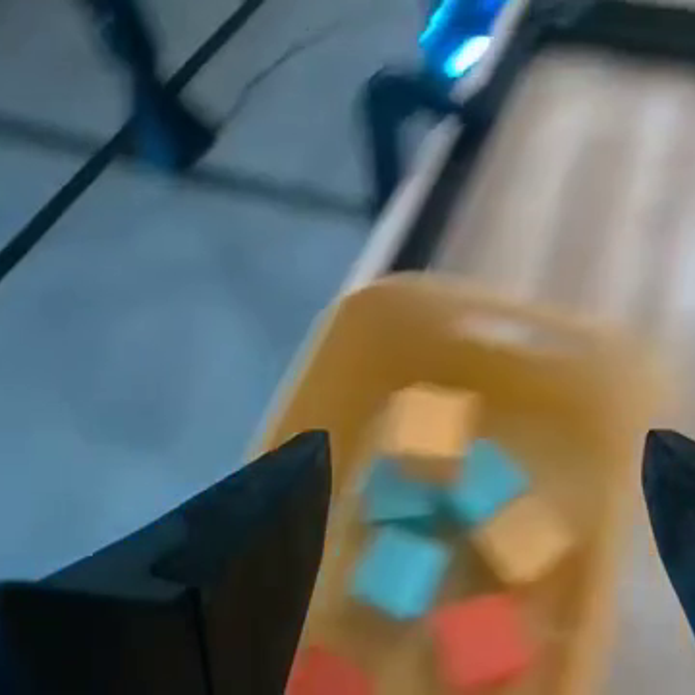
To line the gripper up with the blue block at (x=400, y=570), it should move 0.024 m left and 0.106 m down.
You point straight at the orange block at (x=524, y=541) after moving 0.024 m right and 0.098 m down.
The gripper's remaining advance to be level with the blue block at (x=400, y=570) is 0.102 m.
